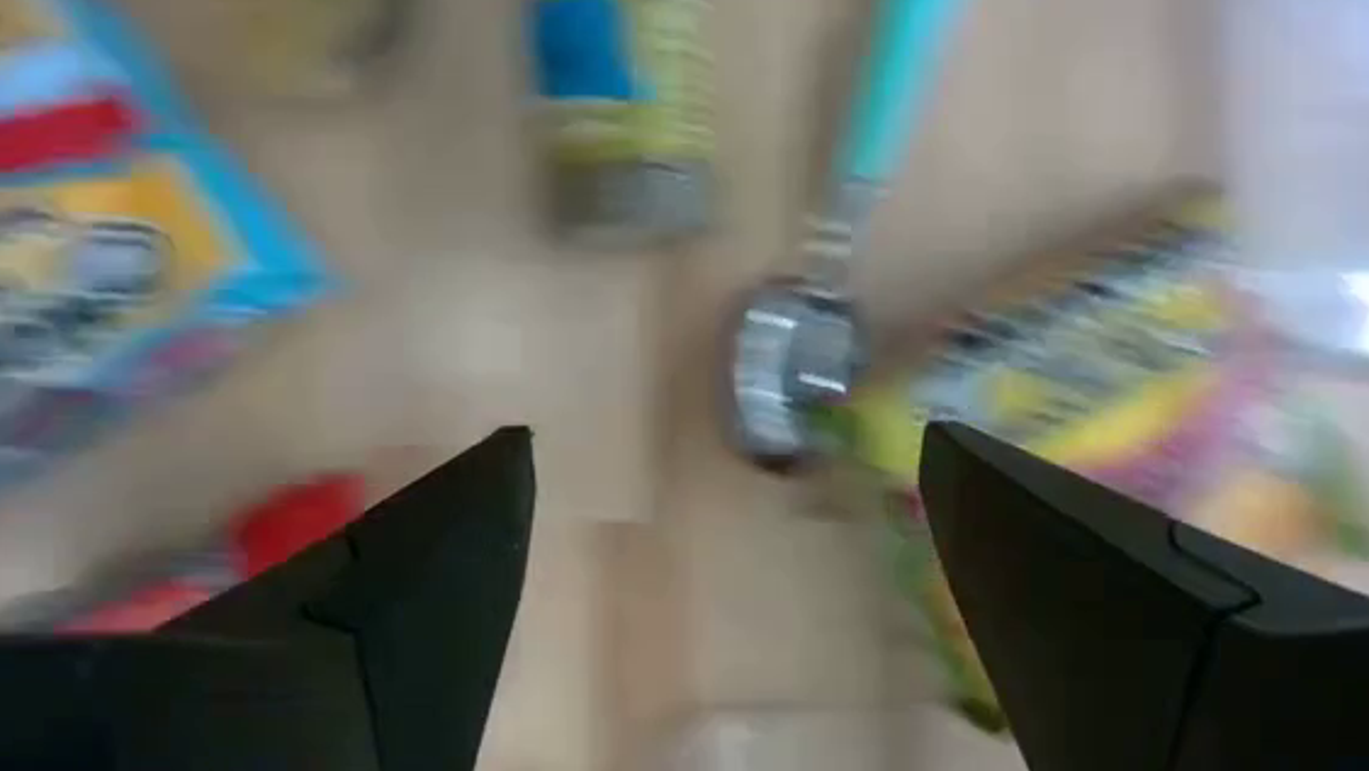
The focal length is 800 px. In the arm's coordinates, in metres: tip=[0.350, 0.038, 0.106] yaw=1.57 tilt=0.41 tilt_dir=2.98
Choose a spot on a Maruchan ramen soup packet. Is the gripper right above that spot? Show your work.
Maruchan ramen soup packet: at (100, 251)
Where the gripper would land: (680, 419)
Error right in the picture ≈ -0.133 m
Error up in the picture ≈ 0.040 m
Picture right, in the arm's axes = (cos(yaw), sin(yaw)) = (cos(1.57), sin(1.57)) = (0.001, 1.000)
Picture up, in the arm's axes = (-sin(yaw), cos(yaw)) = (-1.000, 0.001)
Move = error right × picture right + error up × picture up = -0.133 × (0.001, 1.000) + 0.040 × (-1.000, 0.001) = (-0.040, -0.133) m
Target = tip + move = (0.350, 0.038) + (-0.040, -0.133) = (0.310, -0.095) m
Distance to move = √((-0.040)² + (-0.133)²) = 0.139 m
Lined up (within 0.02 m)? 0.139 ≥ 0.02, so no
